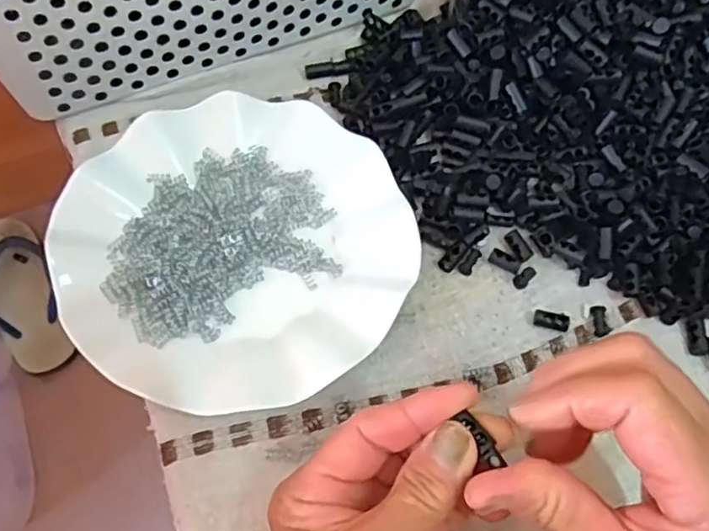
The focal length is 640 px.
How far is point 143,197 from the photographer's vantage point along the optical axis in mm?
359

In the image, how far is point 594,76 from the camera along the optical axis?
0.37 metres

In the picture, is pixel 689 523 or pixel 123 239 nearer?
pixel 689 523

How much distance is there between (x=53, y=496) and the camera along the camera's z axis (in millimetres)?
757

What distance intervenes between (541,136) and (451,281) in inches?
4.33

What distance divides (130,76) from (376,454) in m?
0.27

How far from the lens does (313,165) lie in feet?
1.23

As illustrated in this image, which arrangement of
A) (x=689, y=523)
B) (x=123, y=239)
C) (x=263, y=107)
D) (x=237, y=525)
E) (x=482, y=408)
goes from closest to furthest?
(x=689, y=523), (x=482, y=408), (x=237, y=525), (x=123, y=239), (x=263, y=107)

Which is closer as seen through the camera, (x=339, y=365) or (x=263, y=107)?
(x=339, y=365)

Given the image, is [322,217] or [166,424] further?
[322,217]

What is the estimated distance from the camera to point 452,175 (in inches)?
14.79

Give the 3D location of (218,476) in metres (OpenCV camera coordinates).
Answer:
(-0.065, 0.101, 0.306)

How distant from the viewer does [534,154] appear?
0.38m

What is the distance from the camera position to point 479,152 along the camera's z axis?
1.250 ft

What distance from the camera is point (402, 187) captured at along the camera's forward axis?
14.70 inches

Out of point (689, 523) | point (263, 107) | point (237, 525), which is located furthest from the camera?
point (263, 107)

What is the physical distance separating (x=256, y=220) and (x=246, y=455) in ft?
0.42

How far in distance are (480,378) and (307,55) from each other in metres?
0.23

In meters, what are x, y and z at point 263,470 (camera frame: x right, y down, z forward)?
(-0.043, 0.098, 0.305)

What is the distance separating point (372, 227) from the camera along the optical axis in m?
0.35

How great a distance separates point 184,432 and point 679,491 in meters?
0.22

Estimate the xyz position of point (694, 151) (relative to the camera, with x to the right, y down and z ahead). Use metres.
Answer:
(0.187, -0.062, 0.351)

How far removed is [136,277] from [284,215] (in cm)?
8.6
